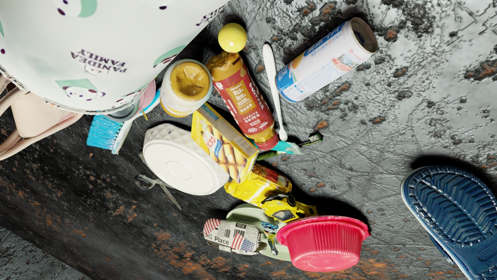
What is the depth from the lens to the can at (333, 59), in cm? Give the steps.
Opposite edges: (279, 93), (372, 30)
True span parallel to the image plane ≈ 14.6 cm
Span in pixels = √((372 - 279)² + (93 - 30)²) = 112 px
Focal length ≈ 360 px
Depth = focal length × true span / span in pixels = 360 × 14.6 / 112 = 46.9 cm
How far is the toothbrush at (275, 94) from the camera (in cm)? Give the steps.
Opposite edges: (265, 42), (285, 140)
True span parallel to the image plane ≈ 15.7 cm
Span in pixels = √((285 - 265)² + (140 - 42)²) = 100 px
Depth = focal length × true span / span in pixels = 360 × 15.7 / 100 = 56.5 cm
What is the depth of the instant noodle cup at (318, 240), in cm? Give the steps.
Opposite edges: (276, 234), (370, 234)
True span parallel to the image plane ≈ 19.2 cm
Span in pixels = 370 - 276 = 94 px
Depth = focal length × true span / span in pixels = 360 × 19.2 / 94 = 73.5 cm
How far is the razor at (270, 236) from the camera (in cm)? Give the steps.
Opposite edges: (264, 221), (276, 255)
True span parallel to the image plane ≈ 8.5 cm
Span in pixels = √((276 - 264)² + (255 - 221)²) = 36 px
Depth = focal length × true span / span in pixels = 360 × 8.5 / 36 = 85.0 cm
